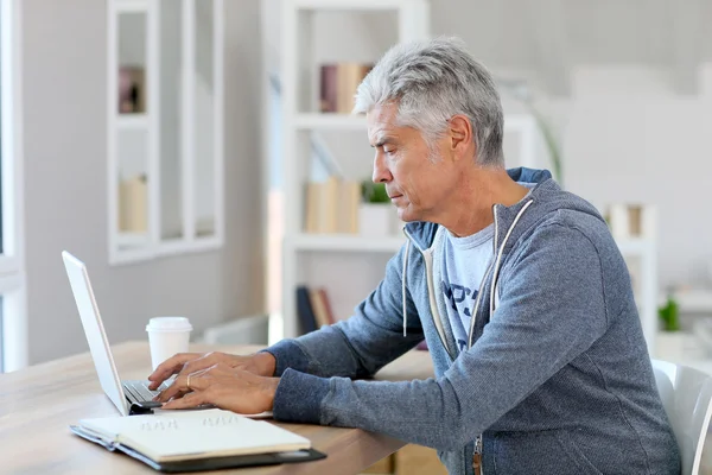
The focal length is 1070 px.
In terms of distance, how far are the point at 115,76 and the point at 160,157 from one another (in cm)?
50

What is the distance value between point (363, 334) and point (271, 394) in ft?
1.53

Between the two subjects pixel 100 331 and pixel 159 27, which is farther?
pixel 159 27

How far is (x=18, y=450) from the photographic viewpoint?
1.34m

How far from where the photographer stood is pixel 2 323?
2770 millimetres

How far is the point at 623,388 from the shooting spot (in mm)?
1616

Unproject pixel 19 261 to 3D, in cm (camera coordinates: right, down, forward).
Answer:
(-86, 6, 274)

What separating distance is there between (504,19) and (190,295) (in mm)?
3425

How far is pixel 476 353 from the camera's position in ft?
4.78

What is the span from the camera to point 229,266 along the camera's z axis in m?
4.33

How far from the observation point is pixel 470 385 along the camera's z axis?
143 centimetres

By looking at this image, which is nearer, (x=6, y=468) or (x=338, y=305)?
(x=6, y=468)

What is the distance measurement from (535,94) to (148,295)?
168 inches

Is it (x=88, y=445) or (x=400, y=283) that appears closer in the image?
(x=88, y=445)

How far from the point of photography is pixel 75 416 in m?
1.55

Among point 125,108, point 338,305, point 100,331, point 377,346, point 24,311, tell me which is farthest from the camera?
point 338,305

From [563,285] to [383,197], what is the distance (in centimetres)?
259

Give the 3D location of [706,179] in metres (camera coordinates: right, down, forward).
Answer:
(2.34, -0.38, 7.12)

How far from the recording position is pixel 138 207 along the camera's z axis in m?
3.46

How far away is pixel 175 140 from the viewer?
3.80 meters

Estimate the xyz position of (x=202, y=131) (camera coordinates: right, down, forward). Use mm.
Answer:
(-579, -400, 4027)

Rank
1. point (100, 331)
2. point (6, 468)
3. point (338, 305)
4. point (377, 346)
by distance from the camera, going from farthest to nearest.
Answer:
point (338, 305), point (377, 346), point (100, 331), point (6, 468)

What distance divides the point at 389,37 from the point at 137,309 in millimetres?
3701
